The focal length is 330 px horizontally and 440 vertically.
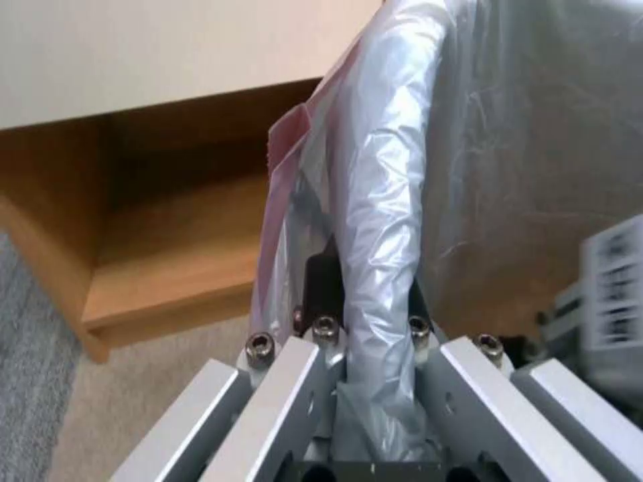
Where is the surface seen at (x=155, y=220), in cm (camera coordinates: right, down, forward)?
(-26.5, -2.5, 51.6)

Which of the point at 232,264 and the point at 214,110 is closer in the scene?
the point at 232,264

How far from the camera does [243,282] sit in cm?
44.7

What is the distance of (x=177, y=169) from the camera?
593 millimetres

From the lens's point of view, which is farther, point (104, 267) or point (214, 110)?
point (214, 110)

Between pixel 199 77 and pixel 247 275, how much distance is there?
22.6cm

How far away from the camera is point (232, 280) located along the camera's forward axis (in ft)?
1.477

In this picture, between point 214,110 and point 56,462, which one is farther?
point 214,110

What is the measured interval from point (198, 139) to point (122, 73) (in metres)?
0.386

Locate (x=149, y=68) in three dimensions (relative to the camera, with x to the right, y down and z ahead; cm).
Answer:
(-14.0, -10.6, 26.3)

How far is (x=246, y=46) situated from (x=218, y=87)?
0.121 ft

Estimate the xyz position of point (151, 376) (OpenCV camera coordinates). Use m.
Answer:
(-0.235, 0.139, 0.448)

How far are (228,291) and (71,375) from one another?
0.238 m

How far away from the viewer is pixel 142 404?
0.427 metres

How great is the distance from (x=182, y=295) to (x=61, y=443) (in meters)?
0.194

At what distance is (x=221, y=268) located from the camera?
0.461 m

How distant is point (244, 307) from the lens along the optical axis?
48.7 cm

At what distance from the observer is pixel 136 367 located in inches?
17.92

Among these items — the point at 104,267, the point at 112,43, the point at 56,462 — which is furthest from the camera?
the point at 104,267

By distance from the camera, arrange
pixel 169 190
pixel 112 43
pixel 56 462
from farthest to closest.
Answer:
pixel 169 190
pixel 56 462
pixel 112 43

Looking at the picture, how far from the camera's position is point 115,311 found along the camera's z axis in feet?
1.384

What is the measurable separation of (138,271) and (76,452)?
17.9 centimetres

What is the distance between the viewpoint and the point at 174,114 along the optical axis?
0.600m
